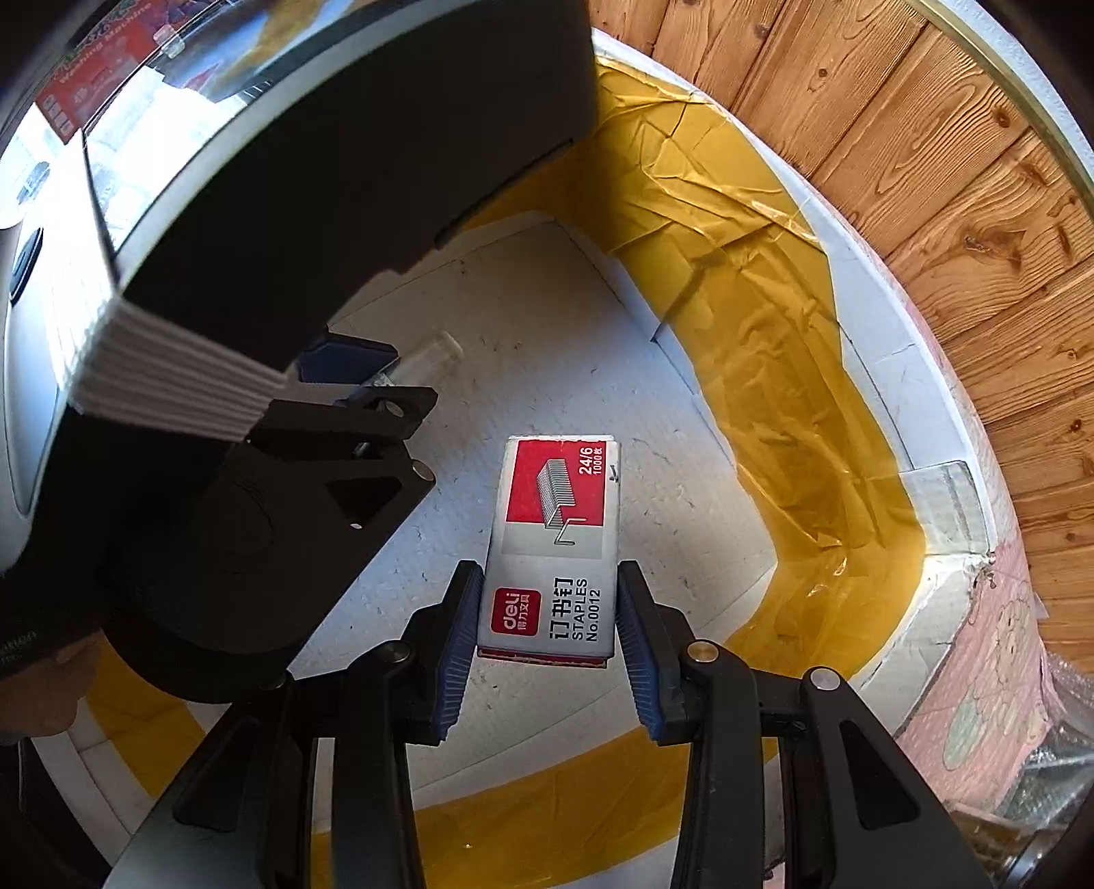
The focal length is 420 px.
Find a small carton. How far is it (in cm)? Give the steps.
Position in the image: (548, 593)
Opposite edges: (489, 547), (616, 552)
Size in pixels = √((616 - 489)² + (552 - 547)²) = 127 px
True size ≈ 3.6 cm
Distance = focal length · true size / size in pixels = 420 · 3.6 / 127 = 11.9 cm
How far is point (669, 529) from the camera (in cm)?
17.7
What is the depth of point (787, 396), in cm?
12.8
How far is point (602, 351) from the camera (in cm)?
19.0
